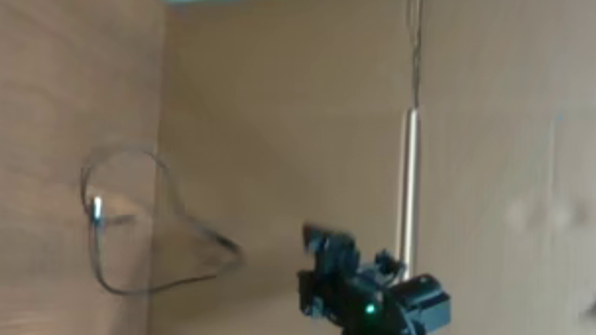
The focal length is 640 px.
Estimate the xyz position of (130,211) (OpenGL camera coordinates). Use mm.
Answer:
(-283, -74, -1053)

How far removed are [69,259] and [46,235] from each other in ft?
0.22

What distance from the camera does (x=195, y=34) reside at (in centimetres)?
117.7

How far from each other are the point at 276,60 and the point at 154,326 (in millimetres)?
515

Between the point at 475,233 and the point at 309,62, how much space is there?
383 millimetres

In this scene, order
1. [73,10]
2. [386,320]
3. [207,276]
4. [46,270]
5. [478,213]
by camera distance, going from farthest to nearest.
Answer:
[207,276] > [478,213] > [73,10] > [46,270] > [386,320]

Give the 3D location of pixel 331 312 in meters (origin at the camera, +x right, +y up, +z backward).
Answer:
(0.041, -0.186, -0.830)

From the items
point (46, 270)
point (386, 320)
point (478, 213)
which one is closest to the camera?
point (386, 320)

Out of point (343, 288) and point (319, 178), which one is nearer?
point (343, 288)

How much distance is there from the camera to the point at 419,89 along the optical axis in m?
1.06

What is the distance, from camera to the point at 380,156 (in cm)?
106.0

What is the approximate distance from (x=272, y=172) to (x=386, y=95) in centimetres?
22.0

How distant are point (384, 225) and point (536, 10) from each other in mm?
384

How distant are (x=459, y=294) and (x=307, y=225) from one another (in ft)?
0.83

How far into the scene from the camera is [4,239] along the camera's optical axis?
74.2 centimetres

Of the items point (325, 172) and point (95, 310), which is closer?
point (95, 310)

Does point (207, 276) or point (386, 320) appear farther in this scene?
point (207, 276)

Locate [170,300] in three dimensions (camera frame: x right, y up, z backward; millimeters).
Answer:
(-229, -237, -1111)

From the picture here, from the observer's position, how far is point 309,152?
42.86 inches

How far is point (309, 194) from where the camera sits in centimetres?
107.7

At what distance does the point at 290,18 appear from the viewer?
3.721 ft

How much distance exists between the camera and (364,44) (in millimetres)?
1093

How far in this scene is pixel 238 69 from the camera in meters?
1.14
